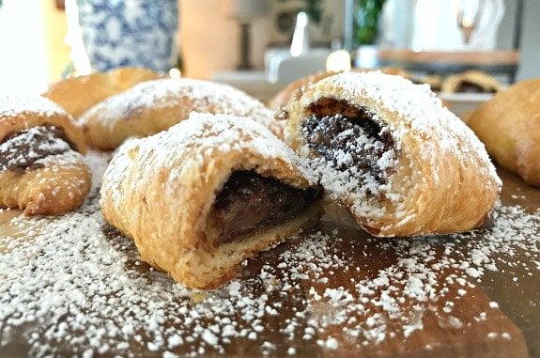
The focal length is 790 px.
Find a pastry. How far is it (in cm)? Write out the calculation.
Position in the image: (208, 195)
Edge pixels: (100, 203), (316, 188)
Size in pixels = sqrt((316 - 100)**2 + (203 - 188)**2) = 217 px
Real size ~ 7.0 cm
Distance from the camera = focal length * real size / size in pixels = 790 * 7.0 / 217 = 25.5 cm
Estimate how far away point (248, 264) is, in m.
0.26
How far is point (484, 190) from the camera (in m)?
0.28
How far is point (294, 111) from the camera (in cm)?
31.3
